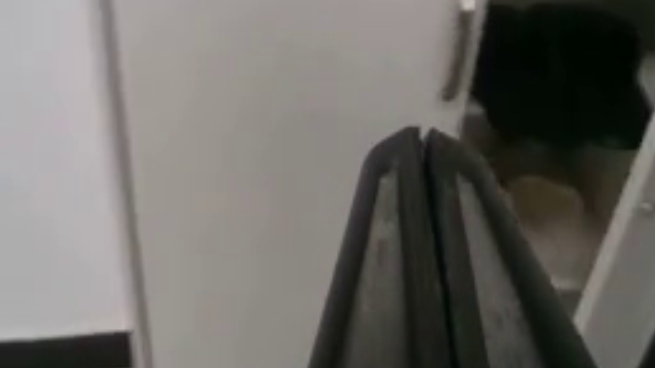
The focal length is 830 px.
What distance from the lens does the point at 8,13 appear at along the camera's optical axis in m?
0.59

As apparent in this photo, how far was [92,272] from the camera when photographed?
742 mm

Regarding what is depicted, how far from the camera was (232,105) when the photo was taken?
0.43 meters

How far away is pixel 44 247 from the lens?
72.1 cm

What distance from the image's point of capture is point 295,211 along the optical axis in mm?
477

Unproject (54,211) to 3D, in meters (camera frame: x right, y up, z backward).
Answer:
(-0.225, -0.023, -0.697)

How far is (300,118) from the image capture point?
16.64 inches

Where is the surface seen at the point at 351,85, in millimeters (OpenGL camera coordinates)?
(12, 48, -407)

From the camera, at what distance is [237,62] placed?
405 mm

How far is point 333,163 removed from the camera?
44.4cm
